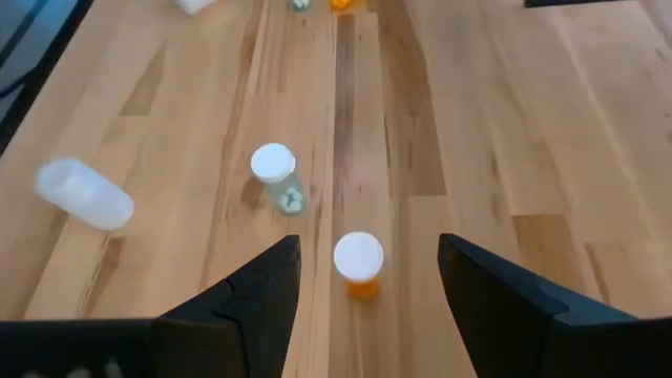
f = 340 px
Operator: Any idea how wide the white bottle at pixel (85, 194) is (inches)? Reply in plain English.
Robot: The real-world width of the white bottle at pixel (85, 194) is close to 1.3 inches.
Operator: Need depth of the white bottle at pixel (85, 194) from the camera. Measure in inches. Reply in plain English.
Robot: The distance from the camera to the white bottle at pixel (85, 194) is 9.1 inches.
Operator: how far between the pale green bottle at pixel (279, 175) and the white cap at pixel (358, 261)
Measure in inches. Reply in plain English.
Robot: The pale green bottle at pixel (279, 175) and the white cap at pixel (358, 261) sit about 2.9 inches from each other.
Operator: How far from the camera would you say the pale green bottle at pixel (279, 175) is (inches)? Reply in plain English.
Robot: The distance between the lens and the pale green bottle at pixel (279, 175) is 8.2 inches.
